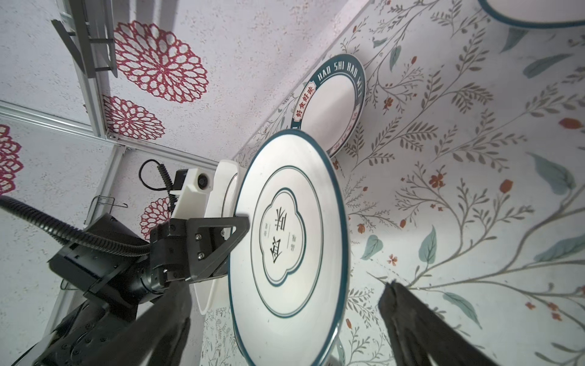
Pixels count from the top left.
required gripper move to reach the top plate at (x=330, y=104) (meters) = right 0.072 / up 0.034 / forward 0.304
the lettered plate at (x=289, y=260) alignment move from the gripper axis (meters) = right 0.001 / down 0.040
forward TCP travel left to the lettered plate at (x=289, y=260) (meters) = 0.056
